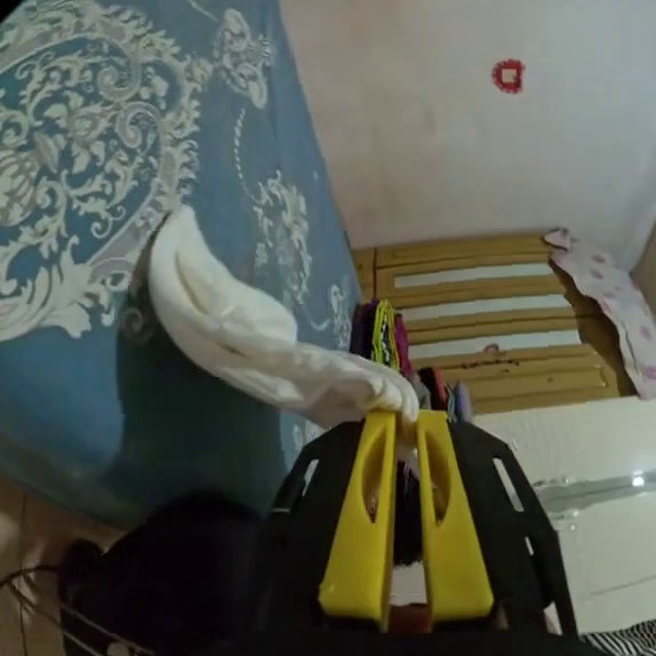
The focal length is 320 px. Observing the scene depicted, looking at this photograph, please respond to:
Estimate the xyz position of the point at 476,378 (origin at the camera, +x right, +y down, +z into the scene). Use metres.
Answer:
(1.345, 0.424, 2.702)

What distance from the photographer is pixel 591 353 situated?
2.43 m

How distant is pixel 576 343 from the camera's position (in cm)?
257.0

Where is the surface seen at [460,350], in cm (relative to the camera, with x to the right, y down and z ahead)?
(128.6, 18.1, 298.9)

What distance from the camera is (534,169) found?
9.953 ft

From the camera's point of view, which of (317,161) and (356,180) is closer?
(317,161)

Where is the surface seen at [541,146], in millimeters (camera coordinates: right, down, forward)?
(2084, -2163, 2806)

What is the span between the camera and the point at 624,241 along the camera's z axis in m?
3.29

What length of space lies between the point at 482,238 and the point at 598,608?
4.17 meters

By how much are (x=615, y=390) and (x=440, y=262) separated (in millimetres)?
2453

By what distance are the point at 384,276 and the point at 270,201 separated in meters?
3.24

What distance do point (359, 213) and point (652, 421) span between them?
385.7cm

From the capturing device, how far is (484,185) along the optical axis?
335.9 centimetres

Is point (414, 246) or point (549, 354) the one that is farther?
point (414, 246)

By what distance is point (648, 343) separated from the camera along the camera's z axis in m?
2.09

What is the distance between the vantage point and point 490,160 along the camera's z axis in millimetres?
3105

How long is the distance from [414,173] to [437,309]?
1.58 m

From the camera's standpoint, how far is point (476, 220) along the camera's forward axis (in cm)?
372.4

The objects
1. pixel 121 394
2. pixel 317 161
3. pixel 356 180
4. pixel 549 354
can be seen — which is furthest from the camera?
pixel 356 180

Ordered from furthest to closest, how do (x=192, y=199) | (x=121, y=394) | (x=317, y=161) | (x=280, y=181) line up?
(x=317, y=161)
(x=280, y=181)
(x=192, y=199)
(x=121, y=394)

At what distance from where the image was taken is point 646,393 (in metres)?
1.87

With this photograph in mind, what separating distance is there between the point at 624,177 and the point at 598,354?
238.4 centimetres

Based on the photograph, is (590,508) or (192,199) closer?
(192,199)
